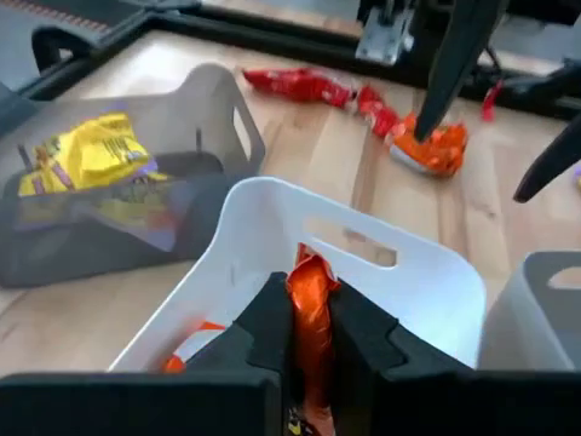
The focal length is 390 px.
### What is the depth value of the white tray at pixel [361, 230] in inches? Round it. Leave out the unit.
9

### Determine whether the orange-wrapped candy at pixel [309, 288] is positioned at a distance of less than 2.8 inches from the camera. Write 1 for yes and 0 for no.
0

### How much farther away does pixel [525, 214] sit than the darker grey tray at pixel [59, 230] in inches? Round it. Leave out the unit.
6

